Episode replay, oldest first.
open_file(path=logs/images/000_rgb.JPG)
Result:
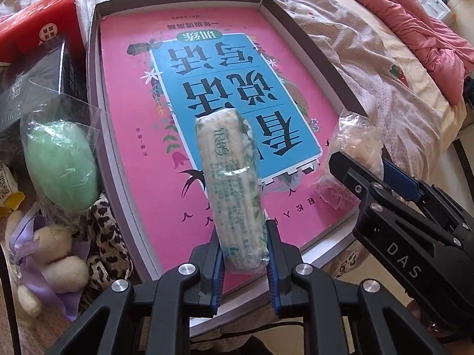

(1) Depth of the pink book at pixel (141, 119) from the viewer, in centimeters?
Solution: 15.3
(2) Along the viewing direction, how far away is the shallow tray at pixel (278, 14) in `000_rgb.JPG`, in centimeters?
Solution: 23.6
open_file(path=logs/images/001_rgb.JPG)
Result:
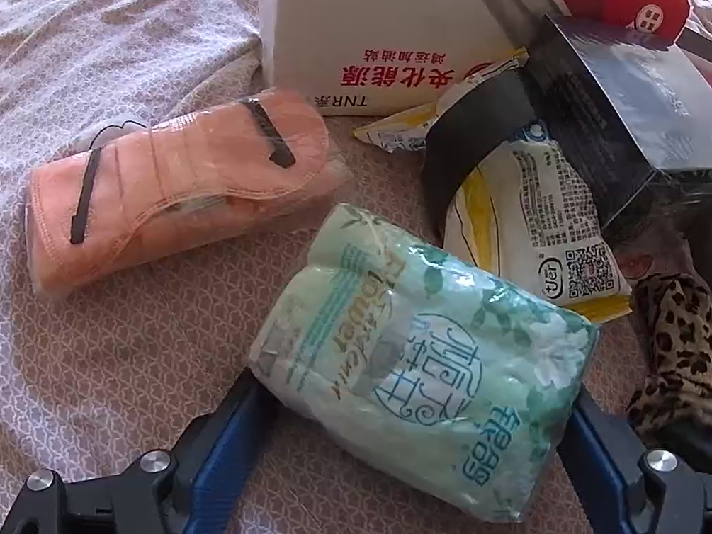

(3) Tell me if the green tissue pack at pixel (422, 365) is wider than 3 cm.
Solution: Yes.
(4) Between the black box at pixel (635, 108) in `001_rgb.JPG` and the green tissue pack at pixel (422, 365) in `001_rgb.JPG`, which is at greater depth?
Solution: black box
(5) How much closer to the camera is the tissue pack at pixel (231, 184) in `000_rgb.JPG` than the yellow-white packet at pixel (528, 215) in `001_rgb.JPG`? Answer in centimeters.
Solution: 3.2
